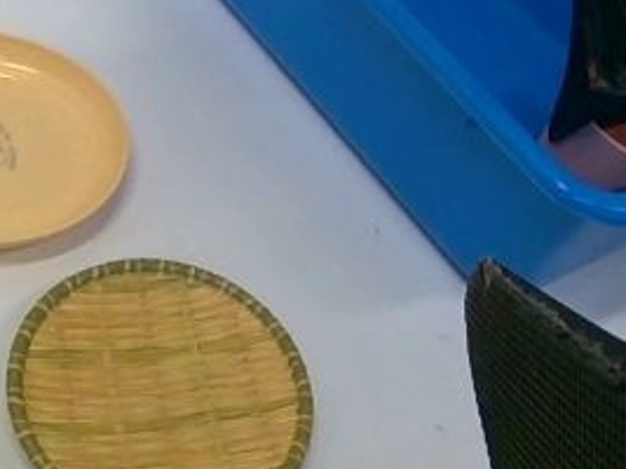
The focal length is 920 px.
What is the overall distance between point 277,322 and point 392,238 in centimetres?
14.8

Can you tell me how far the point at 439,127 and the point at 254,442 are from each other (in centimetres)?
25.1

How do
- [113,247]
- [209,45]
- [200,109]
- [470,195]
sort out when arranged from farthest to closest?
1. [209,45]
2. [200,109]
3. [470,195]
4. [113,247]

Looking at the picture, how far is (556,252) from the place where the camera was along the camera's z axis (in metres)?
0.628

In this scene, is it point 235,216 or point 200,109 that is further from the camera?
point 200,109

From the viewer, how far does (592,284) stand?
739mm

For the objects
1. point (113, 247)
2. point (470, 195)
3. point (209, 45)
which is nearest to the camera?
point (113, 247)

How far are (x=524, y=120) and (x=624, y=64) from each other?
26.6 centimetres

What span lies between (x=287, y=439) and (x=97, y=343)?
124mm

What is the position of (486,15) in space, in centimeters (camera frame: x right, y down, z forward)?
(17.5, -22.3, 93.8)

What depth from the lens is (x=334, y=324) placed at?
0.625 meters

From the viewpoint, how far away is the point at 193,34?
2.548 ft

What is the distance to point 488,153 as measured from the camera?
61.1cm

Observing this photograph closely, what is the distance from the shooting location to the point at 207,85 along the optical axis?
739mm

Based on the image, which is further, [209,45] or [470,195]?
[209,45]

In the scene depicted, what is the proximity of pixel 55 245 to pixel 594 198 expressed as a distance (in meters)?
0.335

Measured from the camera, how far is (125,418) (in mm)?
518

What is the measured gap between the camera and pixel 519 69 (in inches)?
35.20

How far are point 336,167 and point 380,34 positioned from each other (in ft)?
0.396

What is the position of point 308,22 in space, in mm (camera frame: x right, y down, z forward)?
(-4, -167, 719)

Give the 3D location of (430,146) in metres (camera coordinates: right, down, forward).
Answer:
(0.082, -0.063, 0.657)

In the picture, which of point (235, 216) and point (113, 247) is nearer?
point (113, 247)

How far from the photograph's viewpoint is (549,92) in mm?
884
